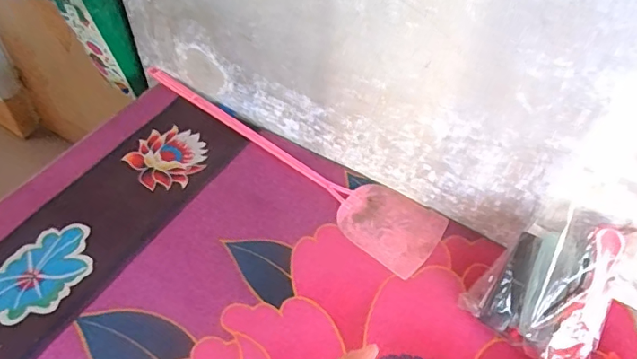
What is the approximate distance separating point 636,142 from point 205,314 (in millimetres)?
618

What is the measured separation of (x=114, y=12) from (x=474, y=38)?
72.7cm

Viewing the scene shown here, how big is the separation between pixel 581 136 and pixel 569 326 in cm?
26.3

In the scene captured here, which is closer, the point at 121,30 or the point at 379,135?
the point at 379,135

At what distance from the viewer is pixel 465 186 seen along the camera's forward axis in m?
0.80

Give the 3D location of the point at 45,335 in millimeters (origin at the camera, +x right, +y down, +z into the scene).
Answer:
(-395, 225, 722)

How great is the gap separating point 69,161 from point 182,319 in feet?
1.28

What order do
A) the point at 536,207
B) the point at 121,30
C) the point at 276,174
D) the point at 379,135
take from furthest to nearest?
the point at 121,30 → the point at 276,174 → the point at 379,135 → the point at 536,207

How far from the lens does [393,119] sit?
2.589 feet

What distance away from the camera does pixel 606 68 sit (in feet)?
1.83

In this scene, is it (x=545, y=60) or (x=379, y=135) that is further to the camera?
(x=379, y=135)

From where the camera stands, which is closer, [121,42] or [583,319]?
[583,319]

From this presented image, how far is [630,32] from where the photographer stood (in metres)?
0.52

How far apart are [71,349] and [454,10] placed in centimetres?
69.1

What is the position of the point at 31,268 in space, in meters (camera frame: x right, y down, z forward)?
(-0.450, 0.140, 0.784)

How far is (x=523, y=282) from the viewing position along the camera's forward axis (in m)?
0.71

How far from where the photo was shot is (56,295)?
759mm

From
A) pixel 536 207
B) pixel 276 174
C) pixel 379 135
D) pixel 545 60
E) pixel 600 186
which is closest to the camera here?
pixel 545 60

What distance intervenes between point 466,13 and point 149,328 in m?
0.61

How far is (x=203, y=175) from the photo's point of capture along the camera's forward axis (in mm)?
918

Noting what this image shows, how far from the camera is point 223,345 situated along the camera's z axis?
28.19 inches

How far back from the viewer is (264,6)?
0.78 metres

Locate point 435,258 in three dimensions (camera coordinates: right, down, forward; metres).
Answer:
(0.192, 0.130, 0.819)
